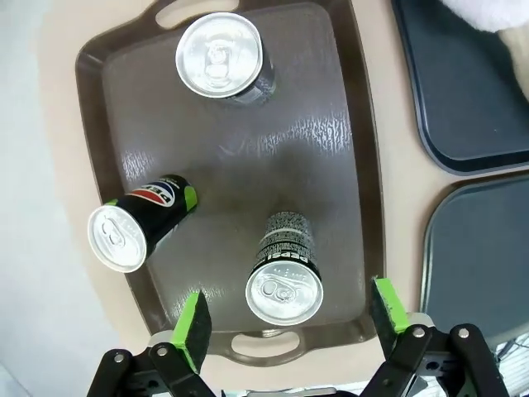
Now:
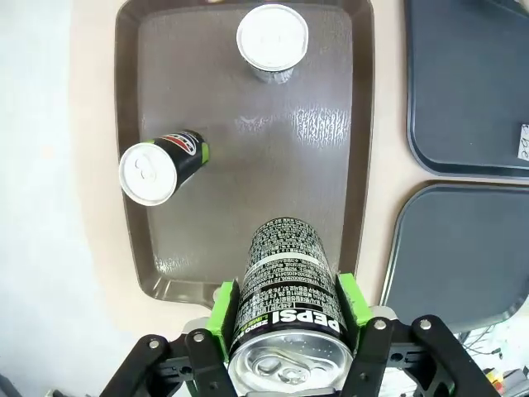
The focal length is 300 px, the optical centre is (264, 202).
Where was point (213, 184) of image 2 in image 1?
[209, 229]
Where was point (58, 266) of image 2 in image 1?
[74, 325]
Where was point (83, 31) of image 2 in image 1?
[50, 85]
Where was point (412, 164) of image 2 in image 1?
[433, 168]
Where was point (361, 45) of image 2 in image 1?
[346, 40]
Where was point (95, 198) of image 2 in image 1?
[94, 257]
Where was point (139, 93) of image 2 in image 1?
[114, 142]
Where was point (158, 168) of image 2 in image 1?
[124, 231]
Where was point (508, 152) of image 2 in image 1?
out of view
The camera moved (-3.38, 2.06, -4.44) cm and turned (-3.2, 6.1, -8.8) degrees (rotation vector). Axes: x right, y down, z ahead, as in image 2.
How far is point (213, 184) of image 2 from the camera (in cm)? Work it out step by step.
In image 1: (209, 229)
Lens distortion: small
With the camera's turn undone = (209, 229) rotated by (3.2, -6.1, 8.8) degrees = (173, 201)
Parallax in x = 173 - 213 = -40 px
Pixels from centre = 173 - 264 = -91 px
Depth = (focal length * move right - pixels from centre * move ahead) / parallax = (300 * (-3.38) - (-91) * (-4.44)) / (-40) = (-1014 - 404.04) / (-40) = -1418.04 / (-40) = 35.5 cm
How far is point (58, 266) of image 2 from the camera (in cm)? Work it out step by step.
In image 1: (74, 325)
Lens distortion: too large to triangulate
Estimated depth ≈ 41.7 cm
